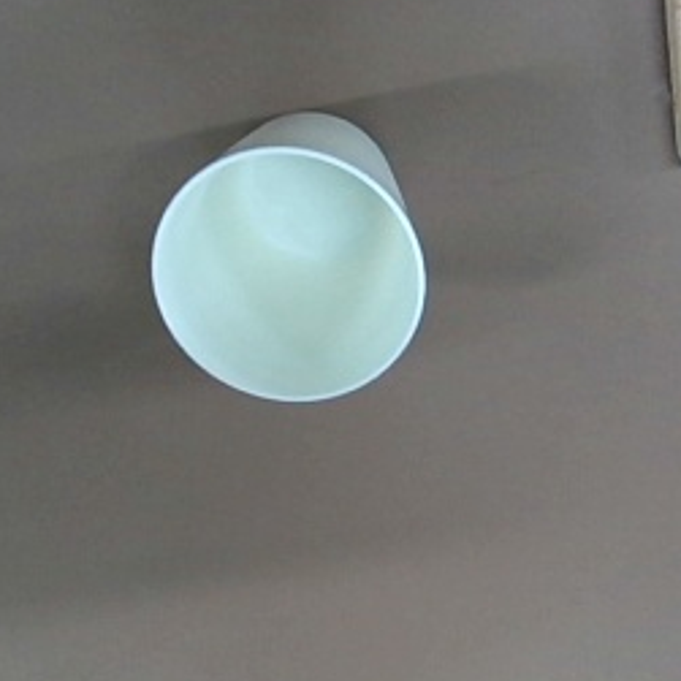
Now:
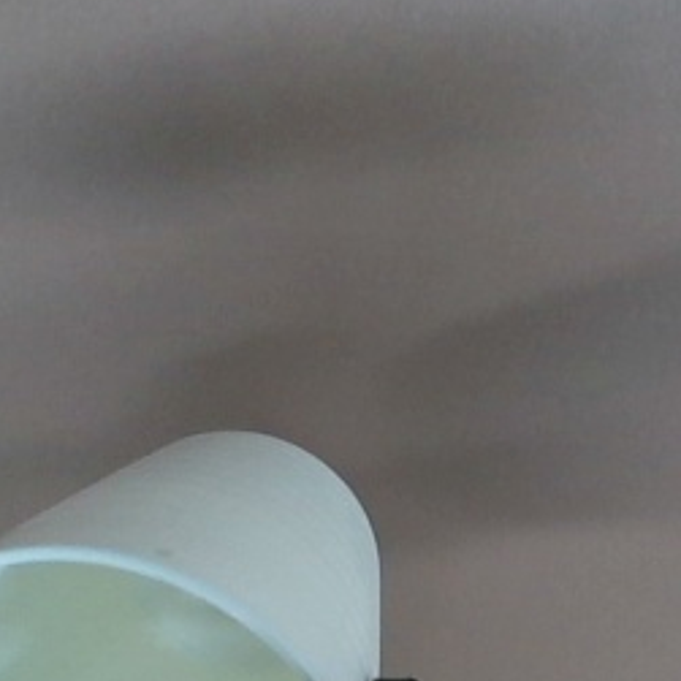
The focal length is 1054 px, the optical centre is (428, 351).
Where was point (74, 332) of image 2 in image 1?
[132, 121]
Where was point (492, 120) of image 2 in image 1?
out of view
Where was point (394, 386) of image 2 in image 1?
hidden
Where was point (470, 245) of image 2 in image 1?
[431, 61]
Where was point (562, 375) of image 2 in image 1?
[495, 161]
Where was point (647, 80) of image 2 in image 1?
out of view
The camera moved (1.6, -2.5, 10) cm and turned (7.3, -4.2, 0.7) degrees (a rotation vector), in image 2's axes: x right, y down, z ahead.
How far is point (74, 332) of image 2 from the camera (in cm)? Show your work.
Same point in image 1: (132, 121)
Lens distortion: small
With the camera's turn undone = (132, 121) rotated by (-7.3, 4.2, -0.7) degrees = (217, 264)
Parallax in x = 217 - 74 = 143 px
Pixels from centre = 217 - 428 = -211 px
Depth = (focal length × move right - pixels from centre × move ahead) / parallax = (1054 × 1.6 - (-211) × 10) / 143 = (1686.4 - (-2110)) / 143 = 3796.4 / 143 = 26.5 cm
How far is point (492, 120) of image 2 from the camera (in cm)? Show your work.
Same point in image 1: out of view, so can't triangulate
Depth ≈ 24.3 cm
